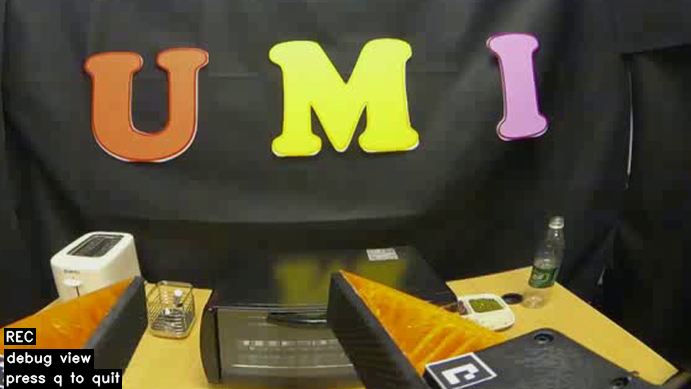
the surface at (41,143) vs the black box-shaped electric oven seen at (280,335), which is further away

The surface at (41,143).

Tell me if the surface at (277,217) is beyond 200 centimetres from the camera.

Nope.

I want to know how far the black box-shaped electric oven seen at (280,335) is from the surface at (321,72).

About 63.2 centimetres.

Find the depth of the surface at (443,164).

About 89.9 centimetres.

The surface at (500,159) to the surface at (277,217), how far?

About 55.2 centimetres.

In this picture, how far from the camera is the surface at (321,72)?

About 84.1 centimetres.

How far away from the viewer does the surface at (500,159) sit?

About 92.2 centimetres.

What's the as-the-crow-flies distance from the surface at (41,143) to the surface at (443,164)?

About 95.5 centimetres.

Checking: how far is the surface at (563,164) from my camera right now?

About 95.2 centimetres.

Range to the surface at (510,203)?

About 95.5 centimetres.

